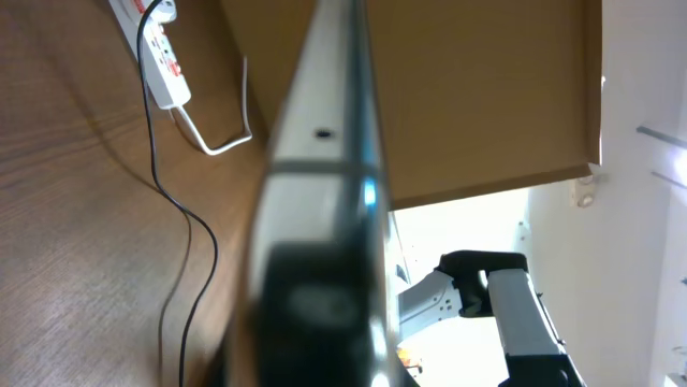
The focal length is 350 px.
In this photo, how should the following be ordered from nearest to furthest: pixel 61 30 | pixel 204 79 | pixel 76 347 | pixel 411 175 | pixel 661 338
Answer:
pixel 76 347 → pixel 61 30 → pixel 204 79 → pixel 411 175 → pixel 661 338

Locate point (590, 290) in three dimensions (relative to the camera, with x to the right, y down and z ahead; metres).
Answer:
(2.251, 0.878, 3.147)

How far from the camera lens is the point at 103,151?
363mm

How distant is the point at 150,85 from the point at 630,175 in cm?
347.3

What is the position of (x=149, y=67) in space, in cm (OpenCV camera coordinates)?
(-25.5, -16.6, 45.2)

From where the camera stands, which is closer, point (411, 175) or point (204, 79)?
point (204, 79)

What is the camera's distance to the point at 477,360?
264.9cm

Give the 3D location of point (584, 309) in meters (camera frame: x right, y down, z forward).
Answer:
(2.232, 1.064, 3.205)

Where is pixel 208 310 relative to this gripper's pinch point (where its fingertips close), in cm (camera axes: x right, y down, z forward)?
(-18.6, 12.6, 38.5)

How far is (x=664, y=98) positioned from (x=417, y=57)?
2.890 m

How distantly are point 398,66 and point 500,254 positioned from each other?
1.655 ft

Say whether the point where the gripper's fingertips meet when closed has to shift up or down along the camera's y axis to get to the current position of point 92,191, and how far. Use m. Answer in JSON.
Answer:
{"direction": "up", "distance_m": 0.036}

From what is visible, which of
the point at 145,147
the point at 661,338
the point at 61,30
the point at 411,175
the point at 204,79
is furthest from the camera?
the point at 661,338

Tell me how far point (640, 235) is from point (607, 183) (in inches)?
21.49

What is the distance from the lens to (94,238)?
329mm

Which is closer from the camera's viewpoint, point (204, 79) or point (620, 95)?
point (204, 79)

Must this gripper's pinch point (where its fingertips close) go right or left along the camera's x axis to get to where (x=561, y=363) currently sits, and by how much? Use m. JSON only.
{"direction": "right", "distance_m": 0.203}

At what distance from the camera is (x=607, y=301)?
3146mm

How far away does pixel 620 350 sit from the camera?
326.3 centimetres

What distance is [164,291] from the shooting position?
0.404m

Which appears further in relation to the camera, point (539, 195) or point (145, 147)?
point (539, 195)

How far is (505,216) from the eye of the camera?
3.067m

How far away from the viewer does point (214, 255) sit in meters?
0.528

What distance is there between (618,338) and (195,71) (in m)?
4.161

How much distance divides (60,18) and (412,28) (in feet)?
2.129

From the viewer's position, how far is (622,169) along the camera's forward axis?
9.177 ft

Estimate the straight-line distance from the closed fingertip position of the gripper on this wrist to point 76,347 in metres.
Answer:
0.309
